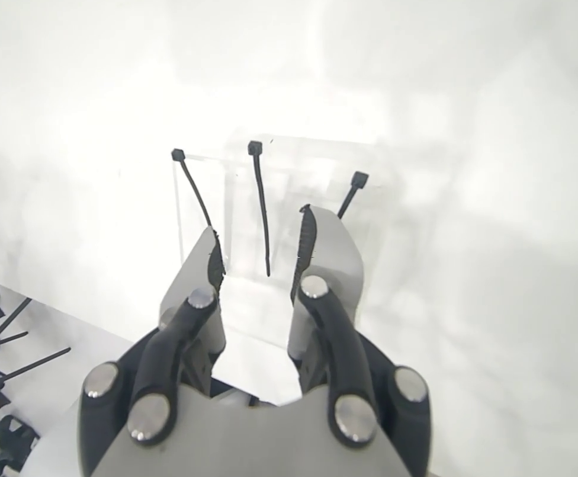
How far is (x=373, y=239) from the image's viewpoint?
145 mm

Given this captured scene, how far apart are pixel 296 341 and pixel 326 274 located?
0.96 inches

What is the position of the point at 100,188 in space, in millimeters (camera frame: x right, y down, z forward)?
(-140, -38, 185)

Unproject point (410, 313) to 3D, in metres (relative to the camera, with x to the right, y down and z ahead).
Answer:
(0.067, 0.041, 0.157)

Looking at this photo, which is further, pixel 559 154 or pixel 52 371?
pixel 52 371

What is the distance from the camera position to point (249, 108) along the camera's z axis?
0.441 feet

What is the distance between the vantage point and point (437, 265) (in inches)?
5.59

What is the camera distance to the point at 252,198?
15.5 cm

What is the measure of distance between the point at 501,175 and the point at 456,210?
0.02 m

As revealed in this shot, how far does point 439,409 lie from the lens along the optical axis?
178 millimetres

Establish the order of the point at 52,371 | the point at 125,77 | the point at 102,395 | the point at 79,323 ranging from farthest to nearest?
the point at 52,371
the point at 79,323
the point at 125,77
the point at 102,395

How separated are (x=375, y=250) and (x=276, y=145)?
7.5 cm

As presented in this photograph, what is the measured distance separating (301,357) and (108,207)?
186mm

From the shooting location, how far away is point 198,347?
0.256 ft

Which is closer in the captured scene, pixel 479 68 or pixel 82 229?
pixel 479 68

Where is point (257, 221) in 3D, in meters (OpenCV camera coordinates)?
(-0.018, -0.011, 0.160)

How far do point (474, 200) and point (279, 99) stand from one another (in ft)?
0.32

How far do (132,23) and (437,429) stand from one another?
11.85 inches

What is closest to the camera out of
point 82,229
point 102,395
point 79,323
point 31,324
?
point 102,395

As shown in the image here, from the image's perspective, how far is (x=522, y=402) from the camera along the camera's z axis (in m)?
0.16

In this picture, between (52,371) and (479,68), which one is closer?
(479,68)

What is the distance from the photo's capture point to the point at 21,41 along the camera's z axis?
154mm

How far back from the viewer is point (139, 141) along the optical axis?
0.525 ft
